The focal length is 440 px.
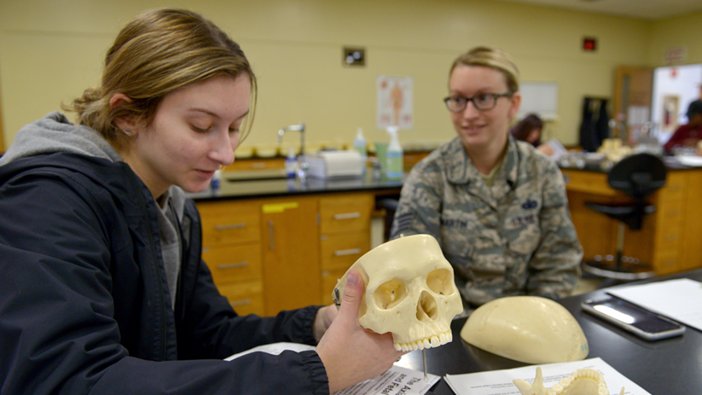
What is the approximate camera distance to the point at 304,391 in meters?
0.63

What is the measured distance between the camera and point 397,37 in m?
6.86

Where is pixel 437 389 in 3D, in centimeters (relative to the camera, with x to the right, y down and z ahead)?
(15, 34, 79)

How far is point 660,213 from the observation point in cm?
381

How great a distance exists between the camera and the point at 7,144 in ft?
17.4

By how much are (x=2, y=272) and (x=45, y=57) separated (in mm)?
5895

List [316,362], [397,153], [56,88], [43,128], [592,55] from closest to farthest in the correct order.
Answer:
[316,362], [43,128], [397,153], [56,88], [592,55]

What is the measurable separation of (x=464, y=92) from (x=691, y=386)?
45.1 inches

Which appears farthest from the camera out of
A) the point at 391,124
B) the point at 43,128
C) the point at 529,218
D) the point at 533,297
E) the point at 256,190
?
the point at 391,124

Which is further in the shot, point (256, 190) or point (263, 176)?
point (263, 176)

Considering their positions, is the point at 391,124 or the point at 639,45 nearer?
the point at 391,124

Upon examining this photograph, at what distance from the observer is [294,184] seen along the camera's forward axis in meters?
3.12

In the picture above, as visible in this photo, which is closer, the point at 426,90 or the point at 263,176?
the point at 263,176

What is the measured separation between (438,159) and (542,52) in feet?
23.9

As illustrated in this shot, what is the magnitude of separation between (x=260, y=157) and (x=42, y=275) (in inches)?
223

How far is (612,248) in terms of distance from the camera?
4.38 metres

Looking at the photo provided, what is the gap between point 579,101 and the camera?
27.3 ft

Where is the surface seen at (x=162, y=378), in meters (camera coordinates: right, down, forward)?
(-0.25, 0.24, 0.59)

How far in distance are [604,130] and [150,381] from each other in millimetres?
9258

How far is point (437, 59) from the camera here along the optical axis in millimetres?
7177

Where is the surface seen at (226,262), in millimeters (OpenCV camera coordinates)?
(-758, 395, 2691)

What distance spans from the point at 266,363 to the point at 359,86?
6.38m

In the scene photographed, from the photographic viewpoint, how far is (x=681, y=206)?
12.8ft
